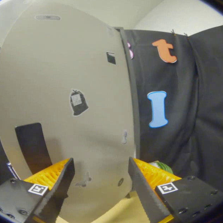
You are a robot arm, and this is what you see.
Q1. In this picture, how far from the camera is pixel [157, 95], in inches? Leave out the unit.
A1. 35.1

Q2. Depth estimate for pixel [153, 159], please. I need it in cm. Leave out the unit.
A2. 97.6

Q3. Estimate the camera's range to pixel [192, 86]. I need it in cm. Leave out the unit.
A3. 85.4

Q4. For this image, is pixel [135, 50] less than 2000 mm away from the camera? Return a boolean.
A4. true

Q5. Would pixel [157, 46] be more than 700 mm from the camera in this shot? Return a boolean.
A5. true

